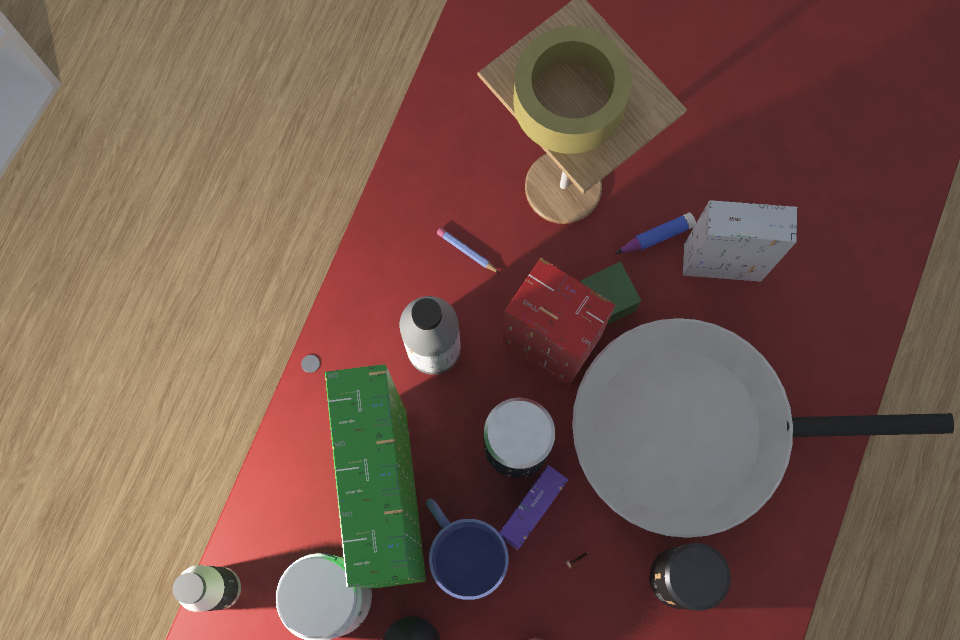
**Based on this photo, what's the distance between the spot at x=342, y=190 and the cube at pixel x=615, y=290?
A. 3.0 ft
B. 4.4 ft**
A

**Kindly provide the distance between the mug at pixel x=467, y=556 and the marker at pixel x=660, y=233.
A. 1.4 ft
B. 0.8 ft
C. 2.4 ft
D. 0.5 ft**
A

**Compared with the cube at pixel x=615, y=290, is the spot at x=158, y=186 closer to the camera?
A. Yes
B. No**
B

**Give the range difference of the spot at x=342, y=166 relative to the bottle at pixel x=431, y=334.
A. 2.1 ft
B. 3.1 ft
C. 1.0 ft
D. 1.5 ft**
B

